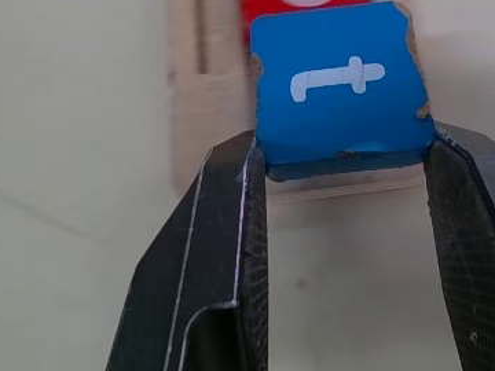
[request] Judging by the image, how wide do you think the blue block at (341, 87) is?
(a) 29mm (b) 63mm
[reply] (a) 29mm
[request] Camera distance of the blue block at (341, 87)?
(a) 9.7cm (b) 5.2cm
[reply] (a) 9.7cm
